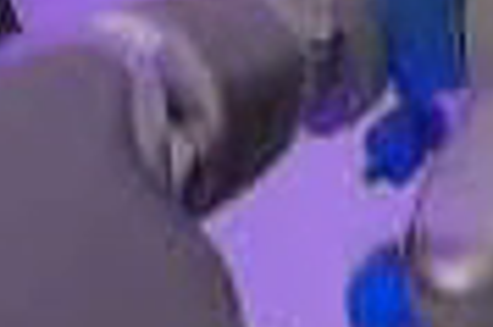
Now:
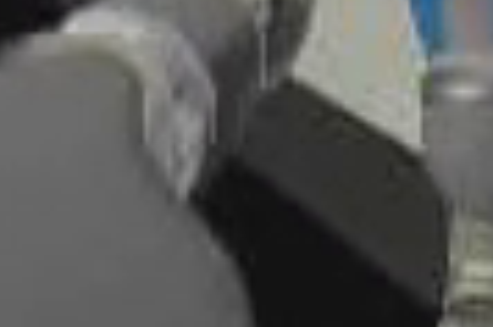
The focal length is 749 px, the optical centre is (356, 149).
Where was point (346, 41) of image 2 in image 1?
out of view
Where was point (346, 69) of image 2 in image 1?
out of view
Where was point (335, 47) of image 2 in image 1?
out of view
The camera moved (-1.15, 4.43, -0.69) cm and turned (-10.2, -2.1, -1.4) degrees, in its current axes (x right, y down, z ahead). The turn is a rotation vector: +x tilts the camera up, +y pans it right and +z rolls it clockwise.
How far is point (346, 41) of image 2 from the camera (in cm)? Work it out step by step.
Match in image 1: out of view, so can't triangulate
Estimated depth ≈ 31.2 cm
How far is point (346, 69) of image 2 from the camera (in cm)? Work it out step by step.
Match in image 1: out of view, so can't triangulate
Estimated depth ≈ 32.5 cm
